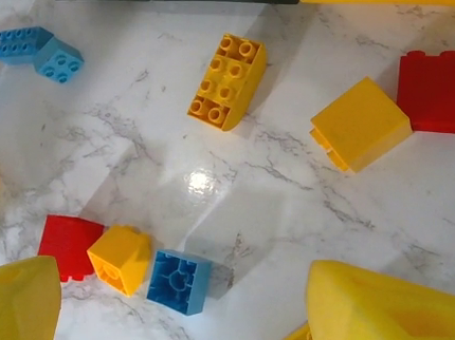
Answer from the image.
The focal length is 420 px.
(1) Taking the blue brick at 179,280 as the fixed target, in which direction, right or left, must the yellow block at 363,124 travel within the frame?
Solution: left
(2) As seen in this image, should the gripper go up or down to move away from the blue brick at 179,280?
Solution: up
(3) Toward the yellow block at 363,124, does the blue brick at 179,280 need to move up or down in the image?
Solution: up
